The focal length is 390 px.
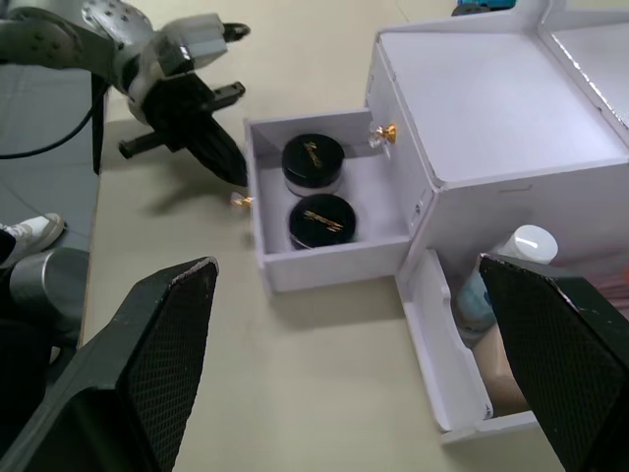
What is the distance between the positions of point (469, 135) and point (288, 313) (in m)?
0.177

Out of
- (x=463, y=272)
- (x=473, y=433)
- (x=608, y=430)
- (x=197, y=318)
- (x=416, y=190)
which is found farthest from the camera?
(x=463, y=272)

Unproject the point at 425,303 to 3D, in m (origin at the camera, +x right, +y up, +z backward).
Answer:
(0.074, -0.049, -0.262)

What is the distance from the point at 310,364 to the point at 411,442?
0.273 ft

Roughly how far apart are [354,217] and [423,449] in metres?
0.167

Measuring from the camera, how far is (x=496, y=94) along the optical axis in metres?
0.259

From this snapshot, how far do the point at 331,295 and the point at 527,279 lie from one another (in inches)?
9.08

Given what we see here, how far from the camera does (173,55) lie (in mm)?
271

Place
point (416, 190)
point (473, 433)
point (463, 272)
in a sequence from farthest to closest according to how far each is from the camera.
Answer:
1. point (463, 272)
2. point (416, 190)
3. point (473, 433)

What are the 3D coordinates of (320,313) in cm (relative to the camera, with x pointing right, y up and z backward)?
(0.4, -6.3, -29.8)

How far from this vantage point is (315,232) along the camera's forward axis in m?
0.298

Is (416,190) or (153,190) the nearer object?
(416,190)

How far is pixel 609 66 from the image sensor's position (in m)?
0.266

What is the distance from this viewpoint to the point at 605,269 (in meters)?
0.288

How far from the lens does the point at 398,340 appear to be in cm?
28.9

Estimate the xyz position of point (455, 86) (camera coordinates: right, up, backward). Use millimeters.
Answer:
(95, 98, -263)

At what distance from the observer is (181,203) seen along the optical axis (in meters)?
0.349

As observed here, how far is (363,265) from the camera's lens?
291mm

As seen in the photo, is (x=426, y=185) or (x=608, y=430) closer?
(x=608, y=430)

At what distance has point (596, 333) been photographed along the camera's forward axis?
0.207 feet

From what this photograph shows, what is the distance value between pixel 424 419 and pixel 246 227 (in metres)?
0.202

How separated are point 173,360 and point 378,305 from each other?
0.246 m
